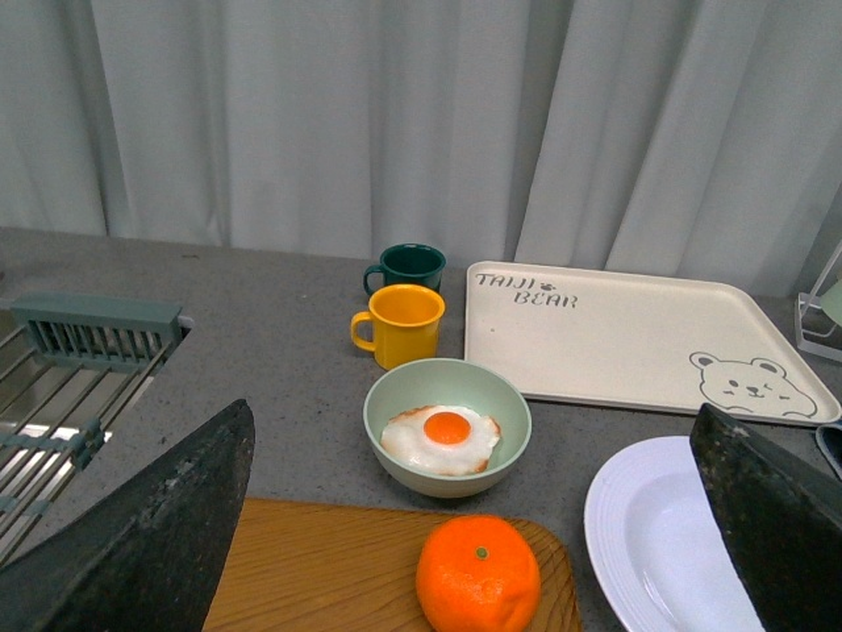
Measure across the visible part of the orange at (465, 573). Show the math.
Real span ≈ 7.2 cm
Opposite edges: (416, 573), (538, 573)
Apparent span = 538 - 416 = 122 px
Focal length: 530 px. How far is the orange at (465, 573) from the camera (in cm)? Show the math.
Depth = focal length * real span / apparent span = 530 * 7.2 / 122 = 31.3 cm
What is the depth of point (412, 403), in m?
0.471
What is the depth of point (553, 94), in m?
0.599
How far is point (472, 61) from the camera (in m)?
0.596
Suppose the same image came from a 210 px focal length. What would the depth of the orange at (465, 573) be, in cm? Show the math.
Depth = focal length * real span / apparent span = 210 * 7.2 / 122 = 12.4 cm
